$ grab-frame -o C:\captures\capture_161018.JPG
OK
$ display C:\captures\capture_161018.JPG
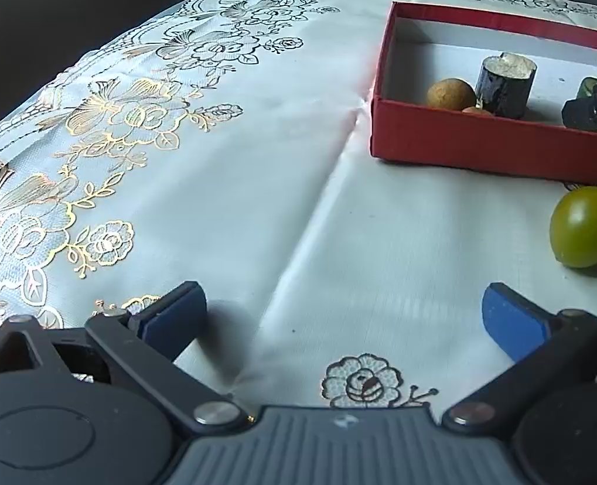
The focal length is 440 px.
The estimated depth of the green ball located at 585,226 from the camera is 143 mm.
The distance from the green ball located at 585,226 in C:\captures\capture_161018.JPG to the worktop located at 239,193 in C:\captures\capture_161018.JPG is 154 mm.
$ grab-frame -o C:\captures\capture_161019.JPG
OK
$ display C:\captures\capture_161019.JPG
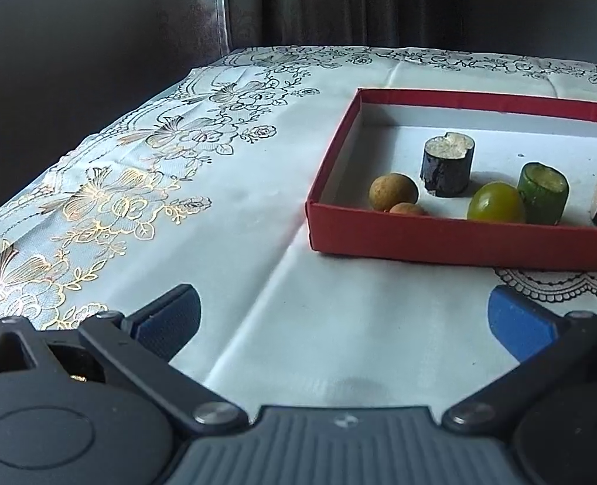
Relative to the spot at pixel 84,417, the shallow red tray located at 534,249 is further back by 146 mm.
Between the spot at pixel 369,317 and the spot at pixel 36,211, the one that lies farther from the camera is the spot at pixel 36,211.
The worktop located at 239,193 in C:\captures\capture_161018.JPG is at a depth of 207 mm.
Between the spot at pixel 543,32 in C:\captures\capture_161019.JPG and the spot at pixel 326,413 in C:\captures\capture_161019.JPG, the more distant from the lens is the spot at pixel 543,32 in C:\captures\capture_161019.JPG.
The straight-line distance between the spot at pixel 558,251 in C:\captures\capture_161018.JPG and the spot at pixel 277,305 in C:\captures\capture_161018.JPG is 114 mm.
